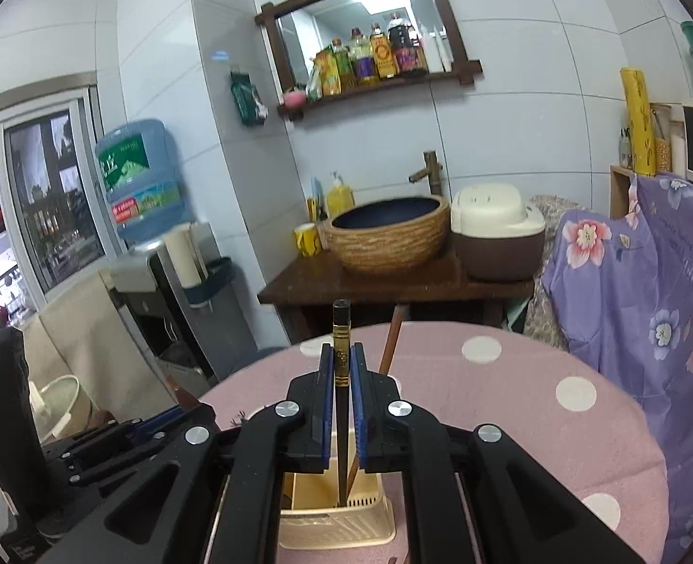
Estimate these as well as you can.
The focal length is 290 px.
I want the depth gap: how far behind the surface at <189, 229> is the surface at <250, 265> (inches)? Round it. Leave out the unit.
8
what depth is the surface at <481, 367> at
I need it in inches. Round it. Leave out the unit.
16
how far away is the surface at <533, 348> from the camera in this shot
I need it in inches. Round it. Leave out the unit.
16
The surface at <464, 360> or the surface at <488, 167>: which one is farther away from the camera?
surface at <488, 167>
